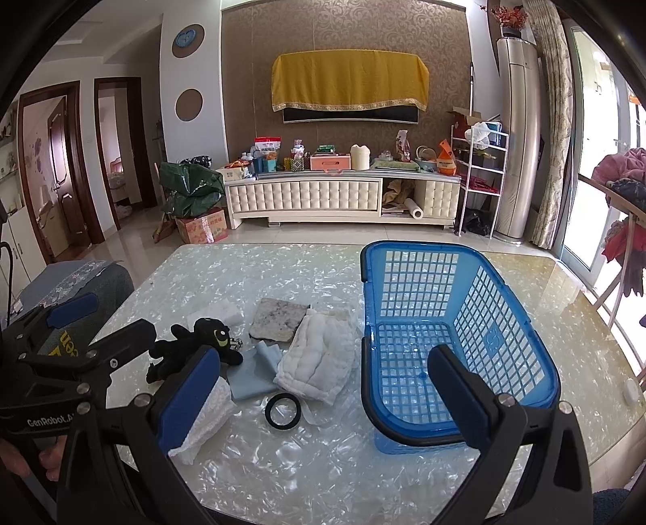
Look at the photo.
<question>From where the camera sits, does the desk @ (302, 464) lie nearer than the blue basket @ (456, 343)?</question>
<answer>yes</answer>
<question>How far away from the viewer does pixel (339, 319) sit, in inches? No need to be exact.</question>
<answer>About 16 inches from the camera.</answer>
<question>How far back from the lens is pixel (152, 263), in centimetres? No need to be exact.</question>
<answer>Roughly 148 centimetres from the viewpoint.</answer>
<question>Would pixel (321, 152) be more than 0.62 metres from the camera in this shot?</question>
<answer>yes</answer>
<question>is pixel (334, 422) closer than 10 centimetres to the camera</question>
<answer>no</answer>
